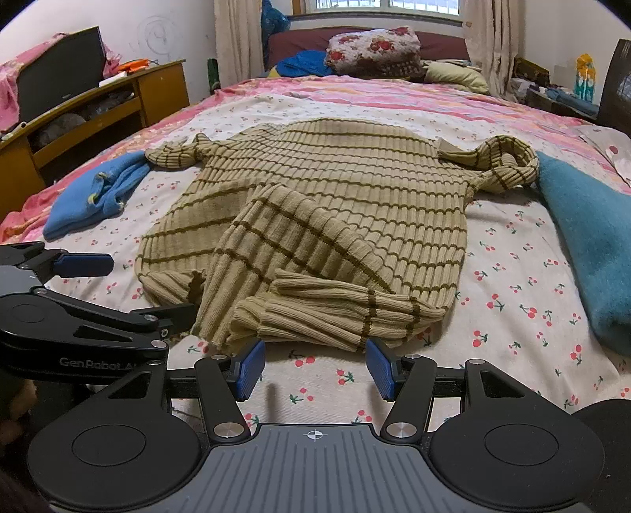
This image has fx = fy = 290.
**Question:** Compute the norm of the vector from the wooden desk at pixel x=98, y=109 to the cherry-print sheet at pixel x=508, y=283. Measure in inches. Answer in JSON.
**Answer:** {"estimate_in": 61.5}

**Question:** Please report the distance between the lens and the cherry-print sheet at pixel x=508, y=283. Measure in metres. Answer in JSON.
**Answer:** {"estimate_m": 0.233}

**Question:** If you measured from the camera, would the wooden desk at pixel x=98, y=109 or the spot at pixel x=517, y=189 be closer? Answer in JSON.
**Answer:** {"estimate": "spot at pixel x=517, y=189"}

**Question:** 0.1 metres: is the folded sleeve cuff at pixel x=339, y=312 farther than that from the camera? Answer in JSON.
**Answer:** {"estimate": true}

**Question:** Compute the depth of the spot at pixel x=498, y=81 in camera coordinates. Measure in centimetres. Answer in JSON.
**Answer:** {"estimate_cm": 146.9}

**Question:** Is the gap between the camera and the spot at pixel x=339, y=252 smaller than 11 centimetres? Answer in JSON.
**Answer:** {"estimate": false}

